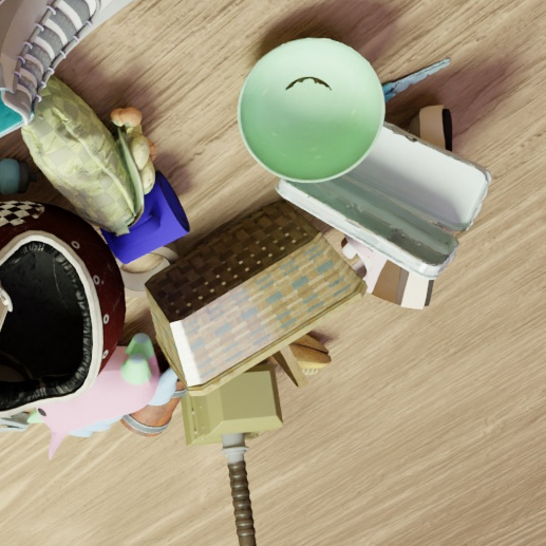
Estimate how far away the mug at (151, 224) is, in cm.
110.5
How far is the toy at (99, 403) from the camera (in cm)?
130.0
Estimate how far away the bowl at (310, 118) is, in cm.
103.4
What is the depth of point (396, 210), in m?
1.014
